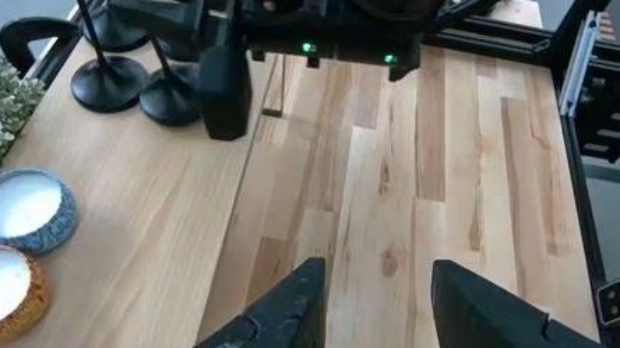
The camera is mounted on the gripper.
Query: How far must the end effector move forward until its tips are level with the blue-patterned candle tin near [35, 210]?
1. 12.6 inches
2. 8.0 inches
Result: 2.
Query: If the gripper were to line up with the blue-patterned candle tin, would it shift left or right?
1. left
2. right
Result: 1.
